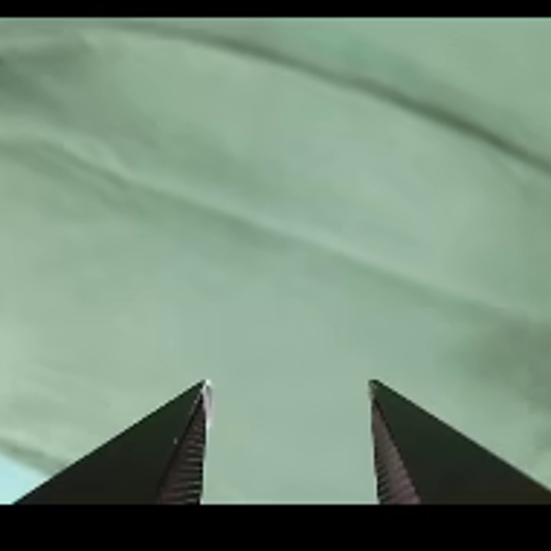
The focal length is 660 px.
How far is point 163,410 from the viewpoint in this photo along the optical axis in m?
0.14

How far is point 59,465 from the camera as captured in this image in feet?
1.10

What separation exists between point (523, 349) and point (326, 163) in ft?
0.35

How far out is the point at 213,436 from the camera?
309 mm

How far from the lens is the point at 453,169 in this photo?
9.89 inches

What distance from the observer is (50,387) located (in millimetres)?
325

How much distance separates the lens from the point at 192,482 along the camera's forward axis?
0.489 feet

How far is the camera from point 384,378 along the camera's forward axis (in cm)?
28.0

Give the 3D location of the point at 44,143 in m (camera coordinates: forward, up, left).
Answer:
(0.292, 0.058, 0.102)

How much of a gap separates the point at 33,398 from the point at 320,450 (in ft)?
0.48

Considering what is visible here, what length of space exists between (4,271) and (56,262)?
0.03m

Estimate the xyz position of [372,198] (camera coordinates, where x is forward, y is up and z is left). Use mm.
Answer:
(262, 30, -38)

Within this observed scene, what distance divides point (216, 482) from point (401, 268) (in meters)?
0.14

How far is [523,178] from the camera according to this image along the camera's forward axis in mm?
246

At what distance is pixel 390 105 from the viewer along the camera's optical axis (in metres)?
0.25

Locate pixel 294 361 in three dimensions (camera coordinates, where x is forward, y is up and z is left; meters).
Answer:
(0.288, -0.037, -0.008)

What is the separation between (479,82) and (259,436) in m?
0.17

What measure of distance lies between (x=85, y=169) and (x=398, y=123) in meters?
0.14
